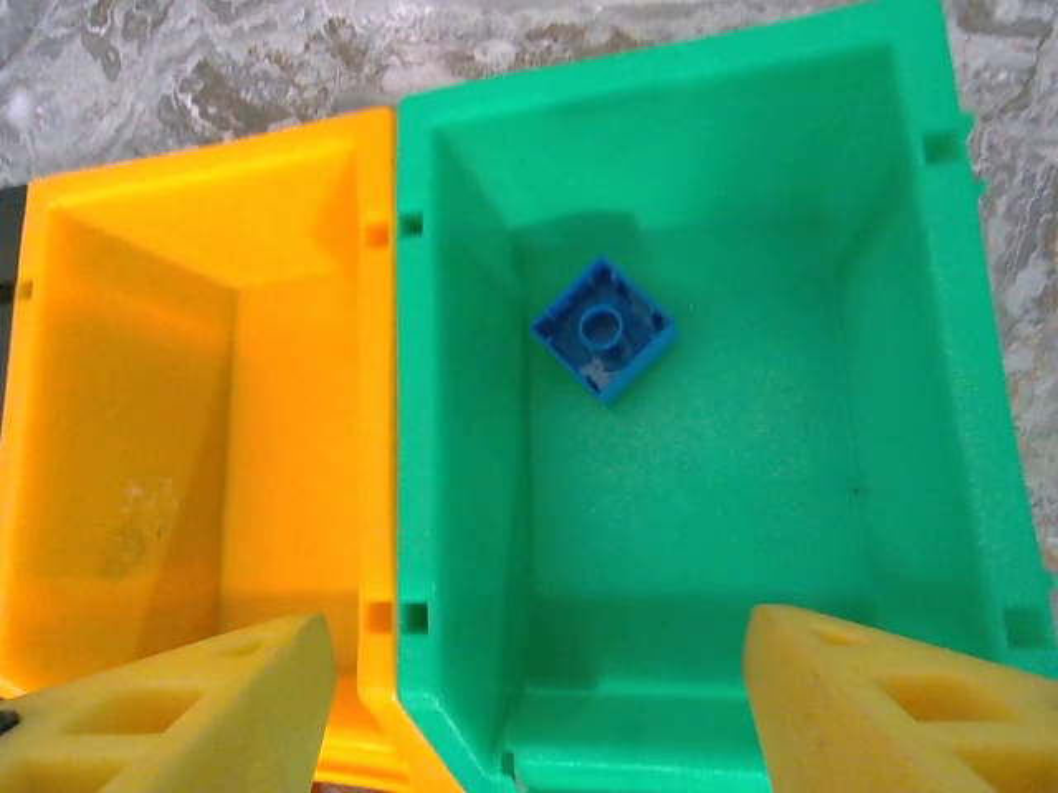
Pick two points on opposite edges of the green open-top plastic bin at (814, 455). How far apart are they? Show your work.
True size ≈ 11.8 cm
Edges: (400, 468), (998, 365)
Size in the image = √((998 − 400)² + (468 − 365)²) = 607 px
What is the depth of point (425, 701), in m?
0.133
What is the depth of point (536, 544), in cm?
20.7
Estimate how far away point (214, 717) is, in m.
0.063
